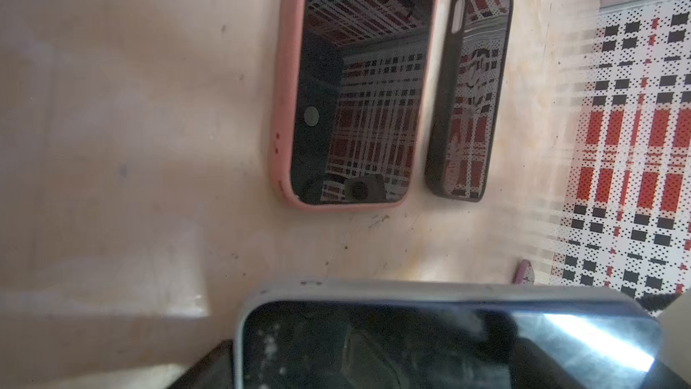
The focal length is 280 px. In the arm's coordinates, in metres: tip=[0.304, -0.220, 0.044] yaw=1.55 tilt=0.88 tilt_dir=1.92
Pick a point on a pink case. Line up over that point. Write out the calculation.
Pink case: pixel (358, 76)
Where the gripper would land: (304, 314)
Error right in the image ≈ 0.019 m
Error up in the image ≈ 0.088 m
Image right, in the arm's axes = (cos(yaw), sin(yaw)) = (cos(1.55), sin(1.55)) = (0.021, 1.000)
Image up, in the arm's axes = (-sin(yaw), cos(yaw)) = (-1.000, 0.021)
Move = error right · image right + error up · image up = 0.019 · (0.021, 1.000) + 0.088 · (-1.000, 0.021) = (-0.088, 0.021) m
New position = tip + move = (0.304, -0.220) + (-0.088, 0.021) = (0.216, -0.199) m
Length of the move = √((-0.088)² + 0.021²) = 0.090 m
Lined up already (within 0.02 m)? 0.090 ≥ 0.02, so no
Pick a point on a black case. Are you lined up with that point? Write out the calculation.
Black case: pixel (471, 90)
Where the gripper would land: (304, 314)
Error right in the image ≈ 0.117 m
Error up in the image ≈ 0.095 m
Image right, in the arm's axes = (cos(yaw), sin(yaw)) = (cos(1.55), sin(1.55)) = (0.021, 1.000)
Image up, in the arm's axes = (-sin(yaw), cos(yaw)) = (-1.000, 0.021)
Move = error right · image right + error up · image up = 0.117 · (0.021, 1.000) + 0.095 · (-1.000, 0.021) = (-0.093, 0.119) m
New position = tip + move = (0.304, -0.220) + (-0.093, 0.119) = (0.211, -0.101) m
Length of the move = √((-0.093)² + 0.119²) = 0.151 m
Lined up (within 0.02 m)? 0.151 ≥ 0.02, so no
